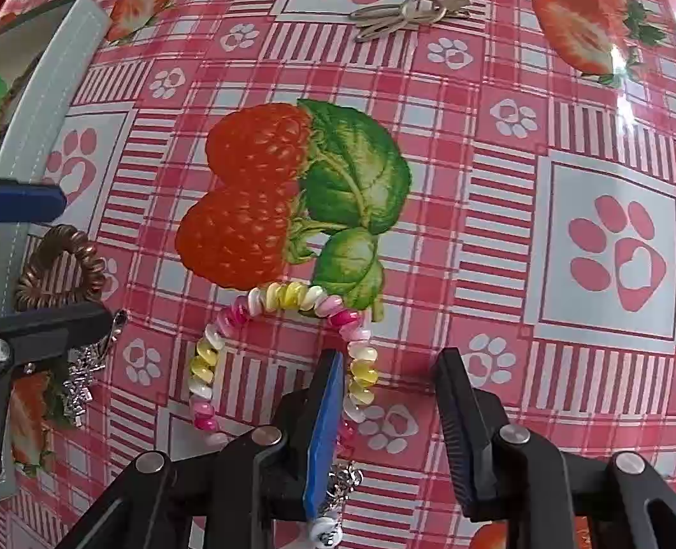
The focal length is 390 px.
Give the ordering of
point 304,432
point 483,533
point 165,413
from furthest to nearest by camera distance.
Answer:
point 165,413 → point 483,533 → point 304,432

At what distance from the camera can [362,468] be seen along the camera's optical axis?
124mm

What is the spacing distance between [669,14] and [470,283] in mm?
220

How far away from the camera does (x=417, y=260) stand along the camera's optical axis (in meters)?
0.13

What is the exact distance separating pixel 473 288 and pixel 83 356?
15.6 centimetres

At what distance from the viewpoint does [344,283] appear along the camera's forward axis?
0.440 feet

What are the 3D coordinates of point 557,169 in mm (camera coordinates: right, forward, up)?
(83, 129, 41)

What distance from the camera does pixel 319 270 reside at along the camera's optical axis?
0.446 feet

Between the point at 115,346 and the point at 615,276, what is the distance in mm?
200

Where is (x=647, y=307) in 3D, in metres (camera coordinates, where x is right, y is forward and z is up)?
(0.117, 0.115, -0.014)

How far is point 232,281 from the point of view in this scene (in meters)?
0.14

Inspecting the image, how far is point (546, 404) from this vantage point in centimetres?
11.7

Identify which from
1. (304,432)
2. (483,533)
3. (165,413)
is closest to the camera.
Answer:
(304,432)

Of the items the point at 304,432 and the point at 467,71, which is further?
the point at 467,71

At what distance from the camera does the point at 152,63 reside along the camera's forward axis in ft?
0.54

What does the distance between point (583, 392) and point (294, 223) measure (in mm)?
121

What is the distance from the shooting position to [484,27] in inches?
5.64

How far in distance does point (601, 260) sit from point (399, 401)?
3.54 inches

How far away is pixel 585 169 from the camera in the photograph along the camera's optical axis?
0.416 ft

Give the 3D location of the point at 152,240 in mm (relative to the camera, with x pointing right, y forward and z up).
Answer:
(-76, 148, 13)

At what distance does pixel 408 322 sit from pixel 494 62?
11.5 centimetres

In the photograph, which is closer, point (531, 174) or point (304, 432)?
point (304, 432)

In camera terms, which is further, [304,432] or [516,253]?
[516,253]
